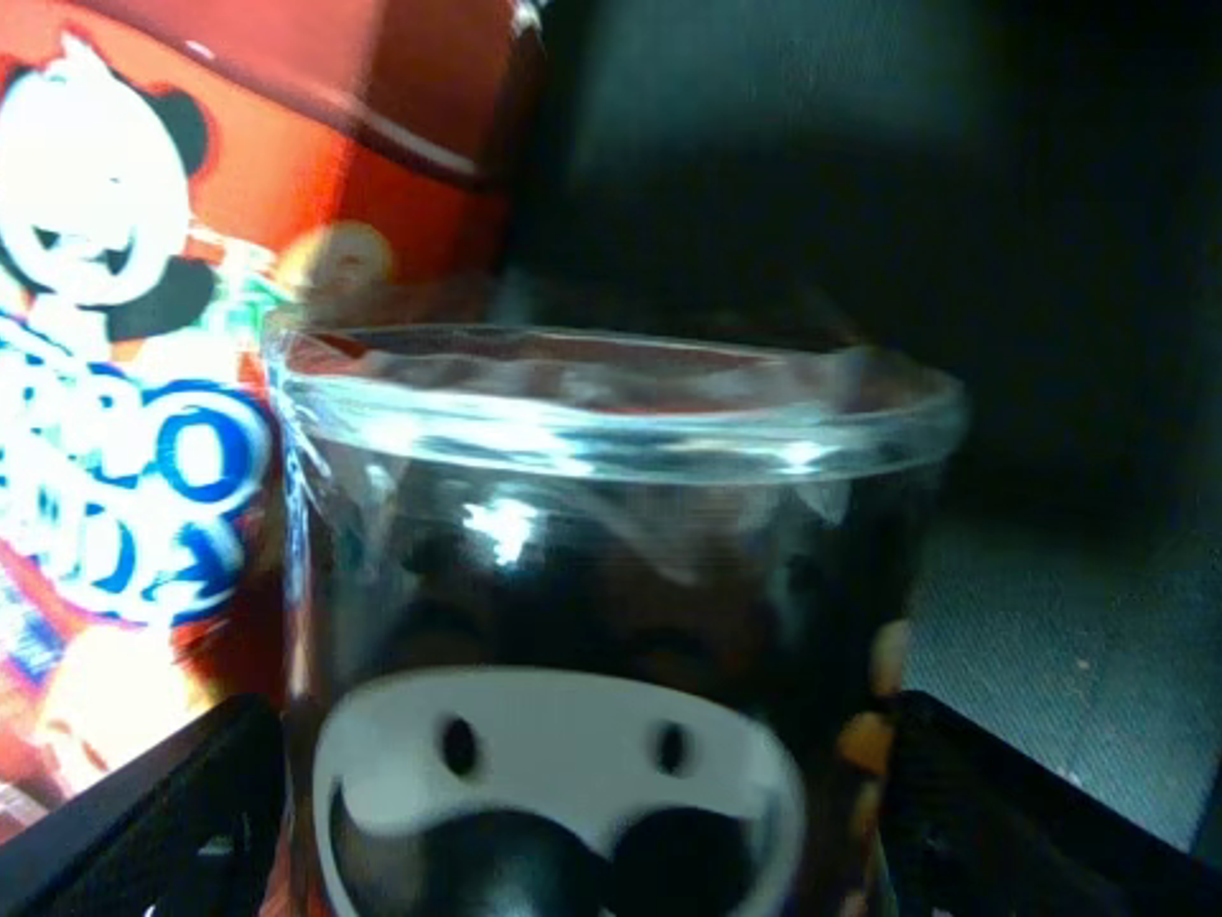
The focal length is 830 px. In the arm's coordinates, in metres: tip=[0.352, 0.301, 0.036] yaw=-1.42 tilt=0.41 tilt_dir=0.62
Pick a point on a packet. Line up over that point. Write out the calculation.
Packet: pixel (199, 166)
Where the gripper would land: (566, 758)
Offset right in the picture ≈ -0.041 m
Offset up in the picture ≈ 0.067 m
Picture right, in the arm's axes = (cos(yaw), sin(yaw)) = (cos(-1.42), sin(-1.42)) = (0.150, -0.989)
Picture up, in the arm's axes = (-sin(yaw), cos(yaw)) = (0.989, 0.150)
Move = offset right * picture right + offset up * picture up = -0.041 * (0.150, -0.989) + 0.067 * (0.989, 0.150) = (0.060, 0.051) m
New position = tip + move = (0.352, 0.301) + (0.060, 0.051) = (0.412, 0.352) m
Distance to move = sqrt(0.060^2 + 0.051^2) = 0.079 m
Lined up already (within 0.02 m)? 0.079 >= 0.02, so no
